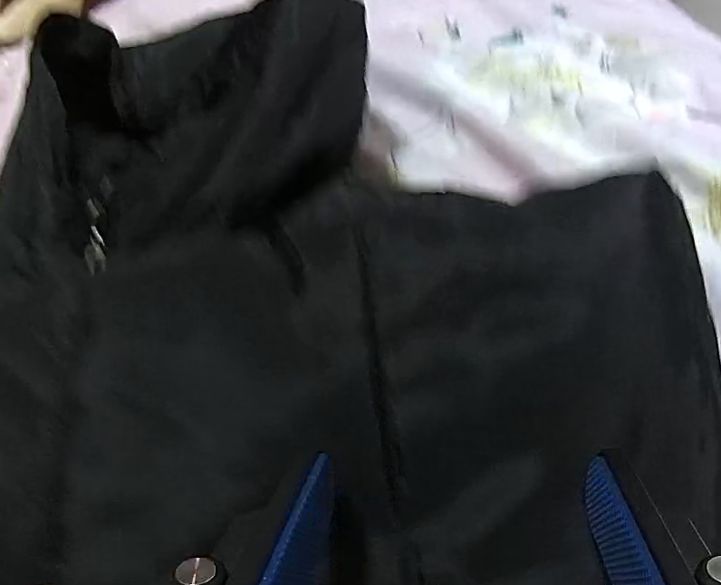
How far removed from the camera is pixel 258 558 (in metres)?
0.082

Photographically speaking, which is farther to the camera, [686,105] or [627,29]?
[627,29]

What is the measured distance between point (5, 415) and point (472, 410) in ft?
0.579

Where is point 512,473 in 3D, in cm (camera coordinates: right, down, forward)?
(4.3, 5.3, 15.2)

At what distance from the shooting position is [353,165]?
295 millimetres

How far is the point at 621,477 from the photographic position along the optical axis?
9.4cm

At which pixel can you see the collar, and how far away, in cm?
(225, 121), 28.0 cm

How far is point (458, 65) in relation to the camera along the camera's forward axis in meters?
0.413

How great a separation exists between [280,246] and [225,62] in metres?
0.207

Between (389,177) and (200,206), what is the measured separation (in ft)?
0.372

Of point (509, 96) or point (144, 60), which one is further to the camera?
point (144, 60)

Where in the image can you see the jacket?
(244, 367)

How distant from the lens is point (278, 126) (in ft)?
0.872

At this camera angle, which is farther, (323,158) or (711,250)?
(323,158)

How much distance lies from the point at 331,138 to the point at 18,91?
0.495 m

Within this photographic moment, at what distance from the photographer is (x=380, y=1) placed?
1.984 ft

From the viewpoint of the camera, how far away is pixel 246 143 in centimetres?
26.6

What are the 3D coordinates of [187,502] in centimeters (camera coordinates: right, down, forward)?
(-5.6, 6.3, 15.9)

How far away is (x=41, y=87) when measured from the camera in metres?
0.329
